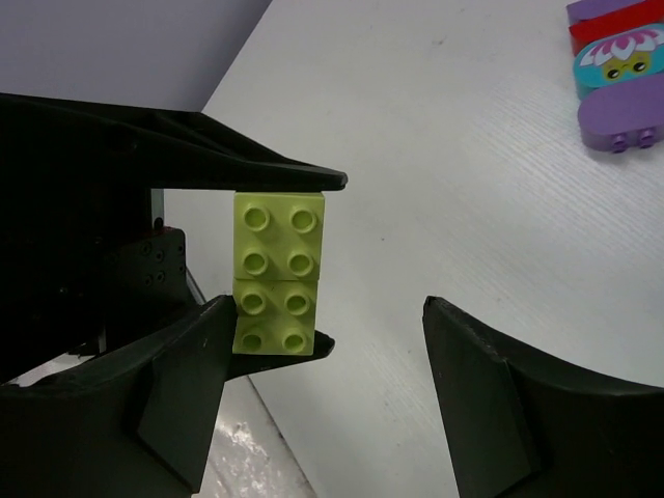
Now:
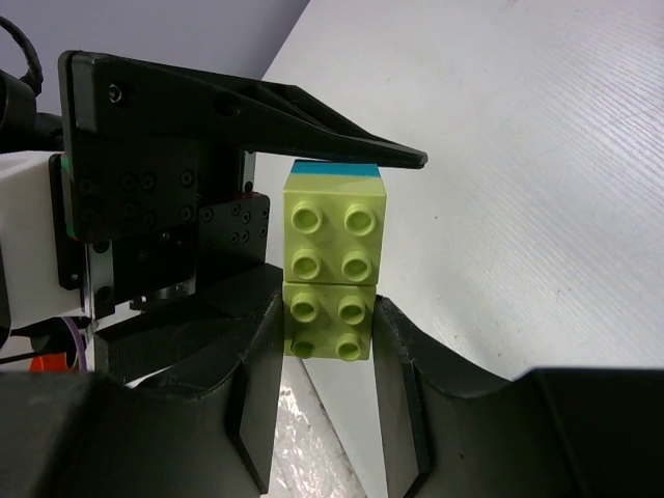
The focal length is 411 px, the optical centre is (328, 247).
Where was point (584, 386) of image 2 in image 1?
on the gripper
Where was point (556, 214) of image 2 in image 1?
[490, 230]
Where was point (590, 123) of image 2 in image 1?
[512, 150]
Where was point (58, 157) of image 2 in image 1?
moved
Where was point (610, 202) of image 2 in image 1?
[535, 218]
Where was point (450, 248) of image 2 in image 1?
[398, 267]
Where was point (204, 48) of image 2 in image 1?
[141, 79]
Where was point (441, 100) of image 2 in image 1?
[380, 130]
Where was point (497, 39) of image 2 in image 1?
[427, 76]
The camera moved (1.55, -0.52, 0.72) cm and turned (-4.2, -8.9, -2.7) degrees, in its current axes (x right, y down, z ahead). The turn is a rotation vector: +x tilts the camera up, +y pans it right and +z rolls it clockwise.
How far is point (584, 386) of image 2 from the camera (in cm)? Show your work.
Match in image 1: it moves with the camera, so can't triangulate
Depth by eye ≈ 3.2 cm
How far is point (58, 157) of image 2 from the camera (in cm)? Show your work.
Match in image 1: it moved, so can't triangulate
Depth by eye ≈ 13.8 cm
